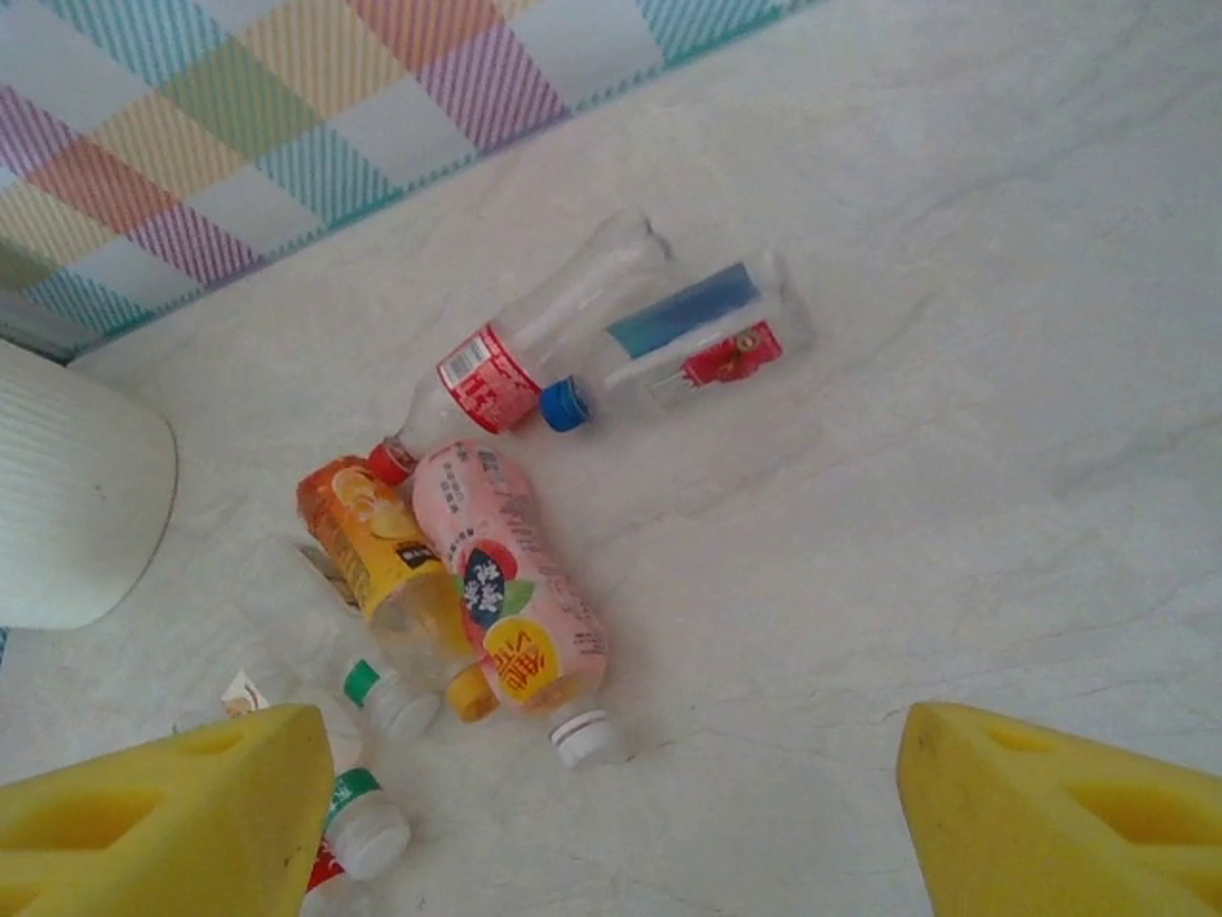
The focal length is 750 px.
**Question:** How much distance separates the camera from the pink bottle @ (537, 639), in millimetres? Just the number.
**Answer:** 381

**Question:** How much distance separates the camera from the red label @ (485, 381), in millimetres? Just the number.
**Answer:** 463

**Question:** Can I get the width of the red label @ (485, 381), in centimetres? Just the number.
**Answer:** 6.0

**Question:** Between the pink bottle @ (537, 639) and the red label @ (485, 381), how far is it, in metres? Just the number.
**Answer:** 0.166

